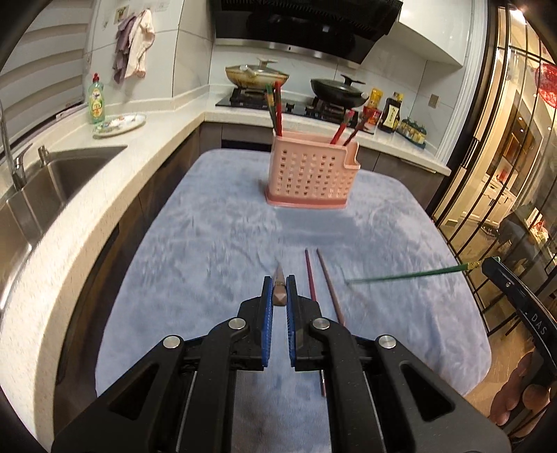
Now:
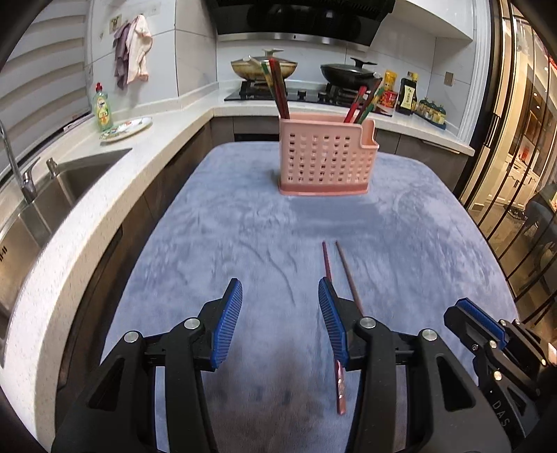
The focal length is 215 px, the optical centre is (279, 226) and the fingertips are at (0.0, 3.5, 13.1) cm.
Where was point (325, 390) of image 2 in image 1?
[310, 376]
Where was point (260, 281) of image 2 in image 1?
[251, 281]
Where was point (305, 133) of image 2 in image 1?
[296, 151]
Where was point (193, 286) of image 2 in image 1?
[190, 283]
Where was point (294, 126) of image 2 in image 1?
[287, 144]
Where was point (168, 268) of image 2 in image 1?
[165, 266]
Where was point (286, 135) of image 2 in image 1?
[279, 151]
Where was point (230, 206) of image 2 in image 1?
[222, 211]
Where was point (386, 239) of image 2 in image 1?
[361, 250]
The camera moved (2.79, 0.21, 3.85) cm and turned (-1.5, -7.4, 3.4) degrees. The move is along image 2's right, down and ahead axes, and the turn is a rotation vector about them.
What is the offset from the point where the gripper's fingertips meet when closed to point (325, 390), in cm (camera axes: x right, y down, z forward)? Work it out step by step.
In image 1: (310, 376)
Lens distortion: too large to triangulate
Estimated depth: about 16.8 cm
Right of the camera: about 4.8 cm
Down from the camera: about 16.9 cm
Offset = (right, down, depth) - fingertips = (4.8, 16.9, 16.8) - (0.0, 3.5, 13.1) = (4.8, 13.4, 3.7) cm
Would the fingertips close on that exact spot? no
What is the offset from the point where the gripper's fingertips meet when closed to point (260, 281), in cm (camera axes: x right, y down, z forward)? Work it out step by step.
In image 1: (251, 281)
Lens distortion: small
With the camera's turn undone = (251, 281) rotated by (1.5, 7.4, -3.4) degrees = (282, 275)
Disparity in x = 282 - 260 = 22 px
Pixels from centre = 282 - 279 = 3 px
Depth = (focal length * move right - pixels from centre * move ahead) / disparity = (215 * 2.79 - 3 * 3.85) / 22 = (599.85 - 11.55) / 22 = 588.3 / 22 = 26.7 cm
Right of the camera: about -2.4 cm
Down from the camera: about 7.1 cm
Offset = (right, down, depth) - fingertips = (-2.4, 7.1, 26.7) - (0.0, 3.5, 13.1) = (-2.4, 3.6, 13.6) cm
Would the fingertips close on that exact spot? no
